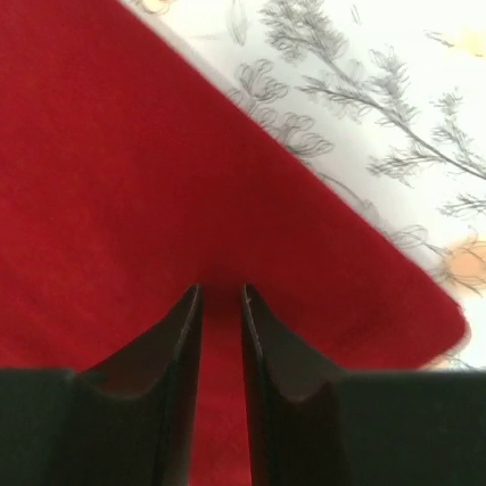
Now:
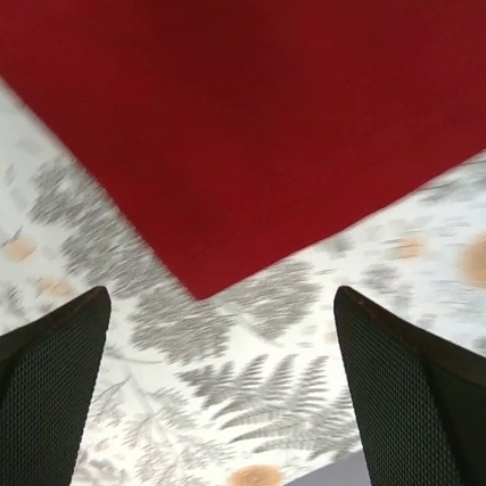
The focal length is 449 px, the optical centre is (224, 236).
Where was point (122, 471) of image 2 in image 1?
out of view
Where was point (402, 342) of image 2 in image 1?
on the gripper
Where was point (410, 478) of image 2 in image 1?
on the gripper
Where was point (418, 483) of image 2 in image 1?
on the gripper
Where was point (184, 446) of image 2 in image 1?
out of view
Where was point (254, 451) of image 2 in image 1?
out of view
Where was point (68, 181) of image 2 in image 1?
out of view
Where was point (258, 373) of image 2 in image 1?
out of view
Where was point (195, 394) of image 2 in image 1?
out of view
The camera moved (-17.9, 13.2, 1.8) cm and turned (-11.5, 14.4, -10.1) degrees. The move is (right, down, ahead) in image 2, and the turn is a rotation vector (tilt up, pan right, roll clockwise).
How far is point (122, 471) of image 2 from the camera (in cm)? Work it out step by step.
In image 1: out of view, so can't triangulate
Depth ~ 32.4 cm
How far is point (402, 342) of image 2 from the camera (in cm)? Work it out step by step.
In image 1: it moves with the camera, so can't triangulate
Depth ~ 9.4 cm
